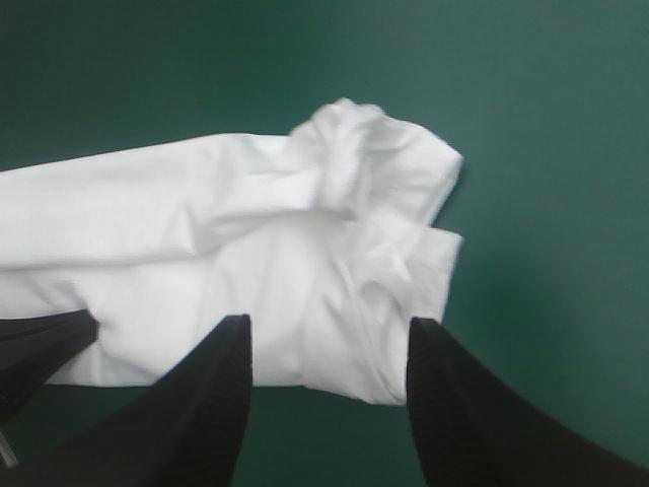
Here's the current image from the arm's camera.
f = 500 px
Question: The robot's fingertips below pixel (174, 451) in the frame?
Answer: No.

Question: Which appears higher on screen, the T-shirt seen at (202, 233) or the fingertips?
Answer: The T-shirt seen at (202, 233).

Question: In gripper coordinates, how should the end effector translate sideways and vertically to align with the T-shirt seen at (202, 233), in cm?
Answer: Left: 8.2 centimetres, down: 5.3 centimetres.

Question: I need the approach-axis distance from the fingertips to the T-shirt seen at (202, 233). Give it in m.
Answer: Approximately 0.204 metres.

